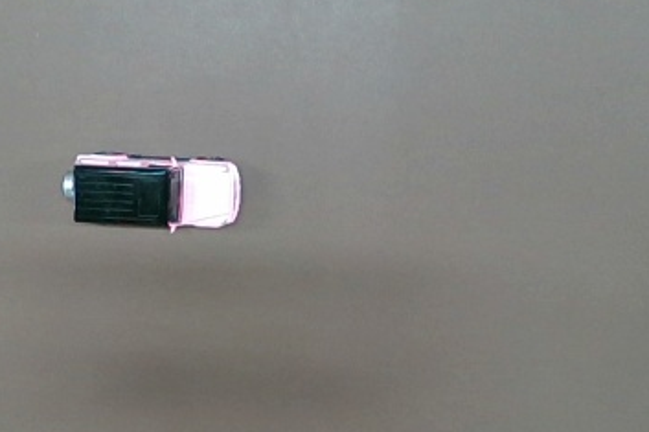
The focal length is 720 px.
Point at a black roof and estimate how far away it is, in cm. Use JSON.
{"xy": [111, 195], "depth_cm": 52.2}
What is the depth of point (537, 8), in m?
0.522
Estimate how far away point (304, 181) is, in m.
0.561
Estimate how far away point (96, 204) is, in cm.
52.3
